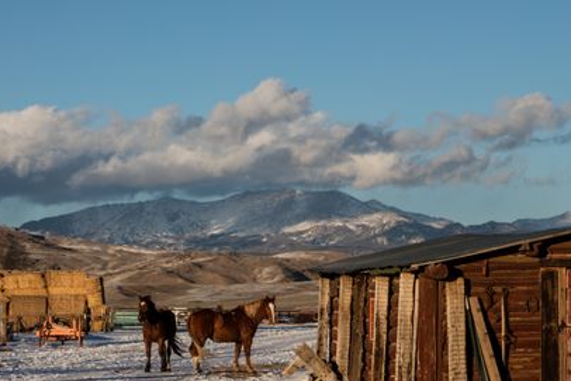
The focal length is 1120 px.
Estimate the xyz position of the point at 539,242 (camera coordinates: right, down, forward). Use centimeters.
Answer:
(496, 102, 2176)

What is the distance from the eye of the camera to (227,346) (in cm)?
4768

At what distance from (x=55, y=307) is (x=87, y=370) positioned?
2518 cm

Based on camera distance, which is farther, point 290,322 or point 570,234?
point 290,322

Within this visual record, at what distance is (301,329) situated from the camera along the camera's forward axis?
63.3 m

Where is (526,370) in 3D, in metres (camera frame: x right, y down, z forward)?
(4.71, 3.52, 21.75)

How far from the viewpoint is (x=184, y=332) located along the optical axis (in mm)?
60235

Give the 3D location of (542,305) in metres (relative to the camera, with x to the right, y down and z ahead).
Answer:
(5.04, 2.26, 21.85)

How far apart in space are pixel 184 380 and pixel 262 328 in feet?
120

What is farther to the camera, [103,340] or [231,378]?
[103,340]

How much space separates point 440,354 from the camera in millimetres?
21806

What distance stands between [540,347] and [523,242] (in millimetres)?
2112

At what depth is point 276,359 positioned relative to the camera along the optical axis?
124 ft

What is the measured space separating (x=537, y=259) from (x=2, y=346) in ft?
96.2

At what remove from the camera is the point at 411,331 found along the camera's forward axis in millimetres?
22211

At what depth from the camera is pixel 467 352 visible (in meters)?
21.6

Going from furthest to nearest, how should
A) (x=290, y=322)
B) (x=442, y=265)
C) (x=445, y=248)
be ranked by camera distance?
(x=290, y=322), (x=445, y=248), (x=442, y=265)

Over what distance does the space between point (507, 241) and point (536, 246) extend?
1.56 metres

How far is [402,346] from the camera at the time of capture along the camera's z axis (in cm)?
2226

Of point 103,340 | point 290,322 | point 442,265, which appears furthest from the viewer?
point 290,322

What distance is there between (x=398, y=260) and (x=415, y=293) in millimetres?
2979

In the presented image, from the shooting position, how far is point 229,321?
3253 centimetres

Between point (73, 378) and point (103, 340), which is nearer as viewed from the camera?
point (73, 378)
